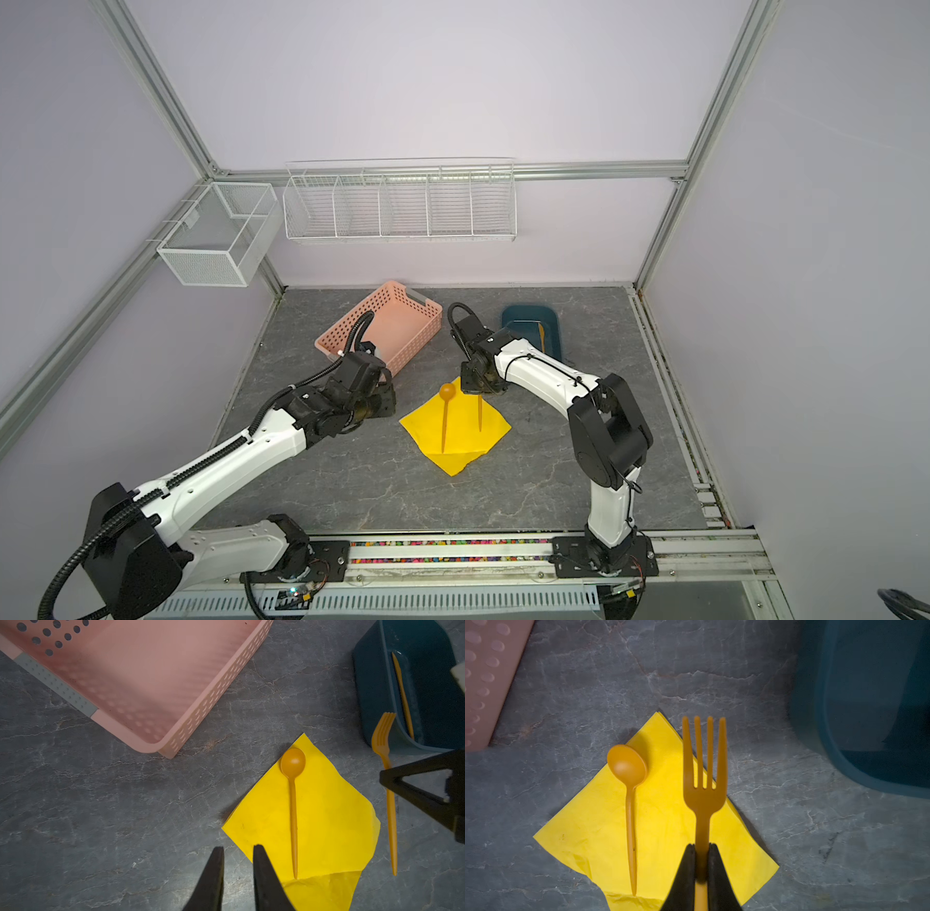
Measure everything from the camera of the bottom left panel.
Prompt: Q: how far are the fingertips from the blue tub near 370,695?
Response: 13.5 inches

